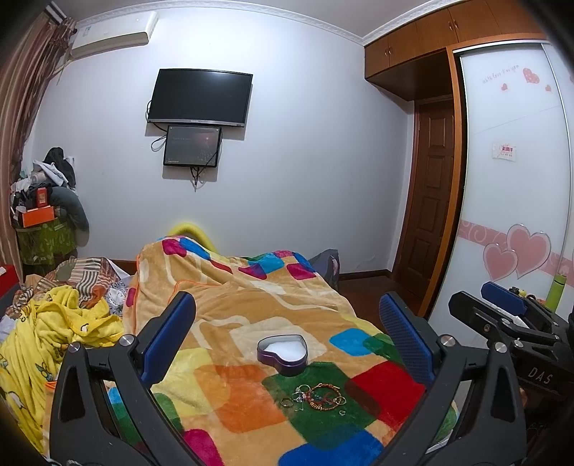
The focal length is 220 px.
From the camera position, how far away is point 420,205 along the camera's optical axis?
1.94 m

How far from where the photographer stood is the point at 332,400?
0.918ft

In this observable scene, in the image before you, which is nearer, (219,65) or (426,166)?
(219,65)

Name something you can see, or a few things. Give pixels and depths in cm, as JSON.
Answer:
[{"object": "colourful blanket", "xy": [250, 305], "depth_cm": 54.9}, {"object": "purple heart-shaped box", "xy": [282, 353], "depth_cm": 38.8}]

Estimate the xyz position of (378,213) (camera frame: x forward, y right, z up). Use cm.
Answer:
(213.6, 93.7, 18.0)

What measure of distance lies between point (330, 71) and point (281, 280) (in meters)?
1.82

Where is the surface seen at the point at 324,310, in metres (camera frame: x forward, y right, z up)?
(0.592, 0.106, -0.225)

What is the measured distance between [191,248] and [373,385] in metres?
0.80

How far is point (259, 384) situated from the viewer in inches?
12.04

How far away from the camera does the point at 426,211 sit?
1.86 metres

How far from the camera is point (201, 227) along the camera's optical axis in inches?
62.83

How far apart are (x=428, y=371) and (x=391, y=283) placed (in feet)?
8.06

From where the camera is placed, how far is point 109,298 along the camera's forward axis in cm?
58.5

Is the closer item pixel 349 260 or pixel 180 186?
pixel 180 186

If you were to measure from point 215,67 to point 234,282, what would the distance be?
1600mm

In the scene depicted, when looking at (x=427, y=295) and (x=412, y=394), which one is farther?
(x=427, y=295)

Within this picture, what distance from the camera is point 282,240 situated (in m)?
1.85

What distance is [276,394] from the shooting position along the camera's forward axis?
0.29m
